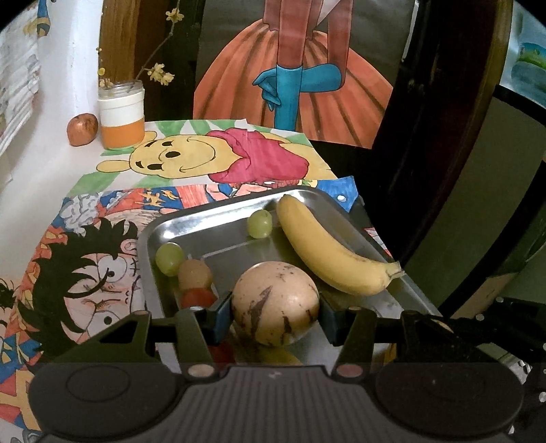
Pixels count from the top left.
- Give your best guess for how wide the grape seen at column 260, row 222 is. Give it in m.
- About 0.023m.
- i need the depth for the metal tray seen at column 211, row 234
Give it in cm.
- About 23.1cm.
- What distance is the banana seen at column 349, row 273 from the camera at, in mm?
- About 182mm.
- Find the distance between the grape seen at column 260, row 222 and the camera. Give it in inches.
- About 8.9in.
